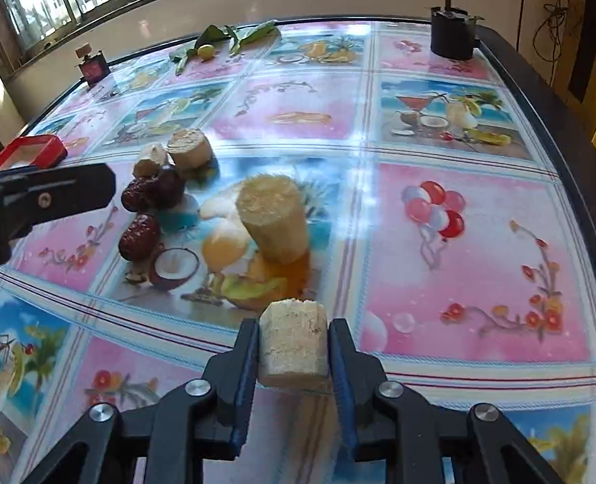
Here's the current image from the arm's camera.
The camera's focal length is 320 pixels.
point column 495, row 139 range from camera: 20 cm
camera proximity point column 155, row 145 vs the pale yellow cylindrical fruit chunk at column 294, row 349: the pale yellow cylindrical fruit chunk at column 294, row 349
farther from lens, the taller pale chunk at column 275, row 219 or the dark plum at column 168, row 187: the dark plum
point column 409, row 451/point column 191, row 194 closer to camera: point column 409, row 451
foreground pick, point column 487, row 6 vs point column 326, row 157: point column 326, row 157
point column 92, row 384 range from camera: 13 cm
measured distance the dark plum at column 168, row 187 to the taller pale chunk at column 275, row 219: 9 cm
